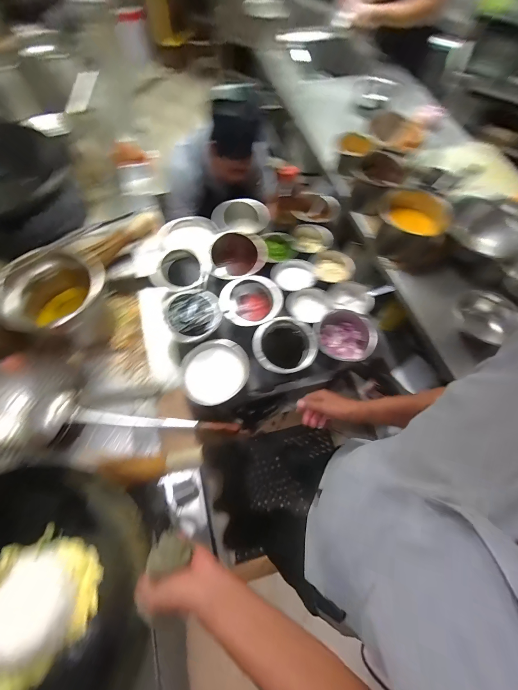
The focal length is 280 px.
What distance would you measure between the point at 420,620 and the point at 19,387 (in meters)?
0.834

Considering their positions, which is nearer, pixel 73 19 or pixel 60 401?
pixel 60 401

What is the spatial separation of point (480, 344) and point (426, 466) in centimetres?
59.9

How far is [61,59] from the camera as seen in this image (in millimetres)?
1166

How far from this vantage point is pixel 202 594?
0.373 metres

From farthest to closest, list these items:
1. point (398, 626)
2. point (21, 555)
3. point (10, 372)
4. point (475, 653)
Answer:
point (10, 372), point (21, 555), point (398, 626), point (475, 653)

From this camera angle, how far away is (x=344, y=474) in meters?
0.462

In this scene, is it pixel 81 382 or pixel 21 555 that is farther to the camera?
pixel 81 382

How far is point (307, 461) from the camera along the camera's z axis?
1.401m

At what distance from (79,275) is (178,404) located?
1.489 ft

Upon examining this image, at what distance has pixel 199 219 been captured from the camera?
0.945 meters

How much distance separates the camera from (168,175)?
1.170 metres

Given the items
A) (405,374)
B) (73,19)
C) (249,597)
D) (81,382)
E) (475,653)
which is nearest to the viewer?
(475,653)

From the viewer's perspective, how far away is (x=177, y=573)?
0.384 meters

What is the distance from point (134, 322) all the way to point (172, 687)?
0.857 meters

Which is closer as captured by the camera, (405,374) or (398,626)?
(398,626)

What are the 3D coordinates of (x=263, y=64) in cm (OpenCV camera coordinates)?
(2.3, -142.6, 141.2)

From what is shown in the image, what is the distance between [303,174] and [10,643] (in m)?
1.834

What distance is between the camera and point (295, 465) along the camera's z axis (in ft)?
4.584

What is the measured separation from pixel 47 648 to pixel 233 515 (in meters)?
0.858

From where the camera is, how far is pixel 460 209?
2.839 ft

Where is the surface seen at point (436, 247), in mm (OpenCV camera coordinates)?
(531, -291, 828)

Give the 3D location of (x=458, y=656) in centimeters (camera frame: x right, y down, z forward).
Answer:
(12.7, 20.0, 17.8)
